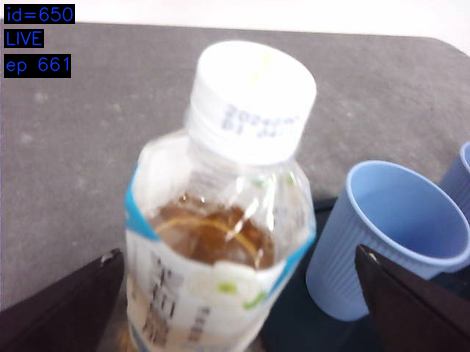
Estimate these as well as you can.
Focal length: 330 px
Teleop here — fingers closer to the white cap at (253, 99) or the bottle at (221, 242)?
the bottle
